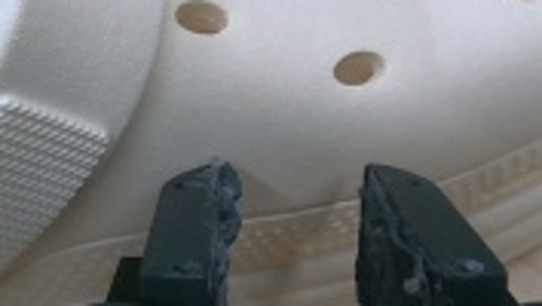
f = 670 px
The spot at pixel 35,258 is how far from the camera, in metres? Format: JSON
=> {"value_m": 0.095}
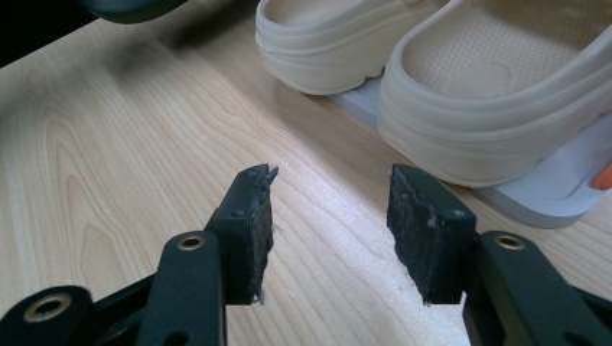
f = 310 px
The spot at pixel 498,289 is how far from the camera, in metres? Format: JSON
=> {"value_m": 0.061}
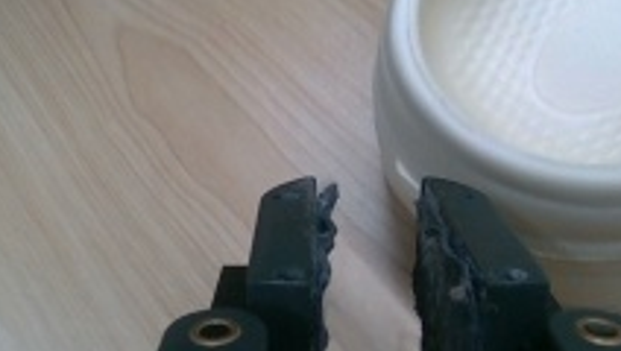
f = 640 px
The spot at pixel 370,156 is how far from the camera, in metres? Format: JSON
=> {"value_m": 0.163}
